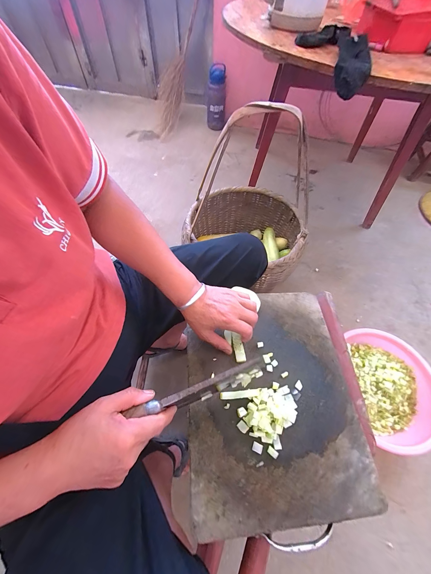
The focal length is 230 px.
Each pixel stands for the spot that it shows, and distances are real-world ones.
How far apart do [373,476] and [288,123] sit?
5.923 feet

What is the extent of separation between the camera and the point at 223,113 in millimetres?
1571

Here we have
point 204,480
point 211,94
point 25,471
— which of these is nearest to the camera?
point 25,471

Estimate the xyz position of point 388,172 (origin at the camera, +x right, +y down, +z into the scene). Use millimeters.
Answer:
(748, -496, 1004)

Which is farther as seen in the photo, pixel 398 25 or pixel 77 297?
pixel 398 25

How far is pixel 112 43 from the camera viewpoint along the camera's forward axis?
5.148 feet

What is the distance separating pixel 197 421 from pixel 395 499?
2.229ft

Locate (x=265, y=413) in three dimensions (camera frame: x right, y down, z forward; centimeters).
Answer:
(7.8, 20.0, 36.5)

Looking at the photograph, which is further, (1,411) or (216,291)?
(216,291)

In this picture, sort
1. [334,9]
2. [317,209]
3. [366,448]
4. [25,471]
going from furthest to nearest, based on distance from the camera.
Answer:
[317,209], [334,9], [366,448], [25,471]

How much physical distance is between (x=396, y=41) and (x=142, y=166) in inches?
49.11

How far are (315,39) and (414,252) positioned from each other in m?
0.968

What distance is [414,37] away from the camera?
66.2 centimetres

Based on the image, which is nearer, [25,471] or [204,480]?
[25,471]

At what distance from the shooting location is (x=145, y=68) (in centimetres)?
160.7

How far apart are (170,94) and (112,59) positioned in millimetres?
548

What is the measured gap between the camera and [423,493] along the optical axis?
636 millimetres

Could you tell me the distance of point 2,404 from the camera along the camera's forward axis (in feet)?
0.716

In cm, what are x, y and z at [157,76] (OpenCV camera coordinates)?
(-39.5, -143.7, 158.7)

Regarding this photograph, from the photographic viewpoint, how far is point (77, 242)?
272mm

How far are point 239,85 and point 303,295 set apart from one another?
4.714 feet

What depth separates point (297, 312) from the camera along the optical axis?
0.477 m

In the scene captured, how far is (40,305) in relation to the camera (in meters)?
0.229
